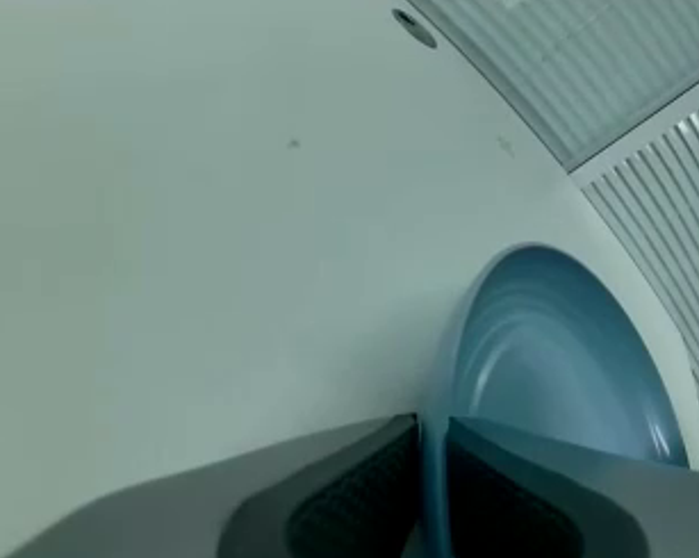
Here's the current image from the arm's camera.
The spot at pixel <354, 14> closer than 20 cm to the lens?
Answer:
no
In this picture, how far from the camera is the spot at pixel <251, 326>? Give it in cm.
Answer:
about 10.8 cm
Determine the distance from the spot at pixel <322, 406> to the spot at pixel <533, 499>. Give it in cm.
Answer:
about 6.8 cm
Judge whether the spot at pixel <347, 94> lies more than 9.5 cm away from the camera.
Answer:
yes
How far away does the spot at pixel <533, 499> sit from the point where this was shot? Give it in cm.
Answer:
about 5.8 cm
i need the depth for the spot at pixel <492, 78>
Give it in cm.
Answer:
about 42.0 cm
